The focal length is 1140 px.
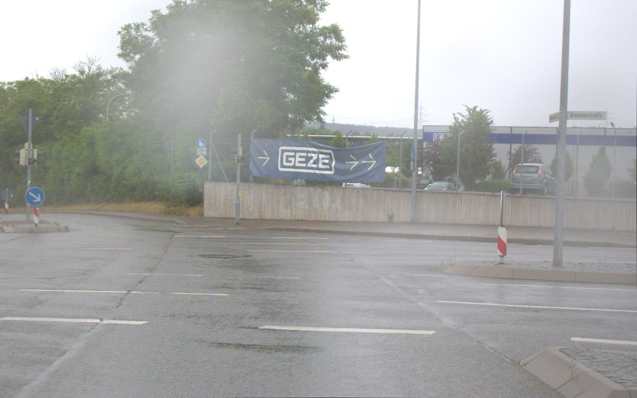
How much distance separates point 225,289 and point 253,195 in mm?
29100

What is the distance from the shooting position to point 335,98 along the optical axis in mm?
49298

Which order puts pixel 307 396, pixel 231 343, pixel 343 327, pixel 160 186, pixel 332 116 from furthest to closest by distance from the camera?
pixel 160 186 > pixel 332 116 > pixel 343 327 > pixel 231 343 > pixel 307 396

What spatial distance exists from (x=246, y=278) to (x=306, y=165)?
2567 centimetres

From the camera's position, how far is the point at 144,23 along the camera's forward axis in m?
58.5

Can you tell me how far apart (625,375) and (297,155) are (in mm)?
35838

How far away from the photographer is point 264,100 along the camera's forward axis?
159 feet

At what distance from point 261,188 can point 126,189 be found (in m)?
28.5

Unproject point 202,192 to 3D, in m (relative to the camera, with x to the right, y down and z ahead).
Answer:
(-5.32, -0.12, 53.30)

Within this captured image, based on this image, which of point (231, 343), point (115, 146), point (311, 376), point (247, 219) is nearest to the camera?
point (311, 376)

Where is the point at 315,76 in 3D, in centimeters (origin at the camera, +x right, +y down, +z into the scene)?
(-6, -494, 4750)

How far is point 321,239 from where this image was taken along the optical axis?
100ft

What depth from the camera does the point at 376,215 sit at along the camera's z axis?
41148 millimetres

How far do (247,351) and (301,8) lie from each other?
127 ft

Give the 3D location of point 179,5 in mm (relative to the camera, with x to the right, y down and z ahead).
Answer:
(-6857, -9451, 57195)

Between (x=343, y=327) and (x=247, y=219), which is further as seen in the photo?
(x=247, y=219)

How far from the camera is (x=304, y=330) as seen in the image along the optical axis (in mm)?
11759

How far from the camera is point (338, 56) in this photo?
5143 cm

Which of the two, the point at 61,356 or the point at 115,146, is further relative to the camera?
the point at 115,146

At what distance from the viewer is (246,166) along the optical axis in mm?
48953

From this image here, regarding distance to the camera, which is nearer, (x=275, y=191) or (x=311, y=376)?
(x=311, y=376)

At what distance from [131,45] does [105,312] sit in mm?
46274

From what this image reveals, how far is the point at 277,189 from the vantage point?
4450cm
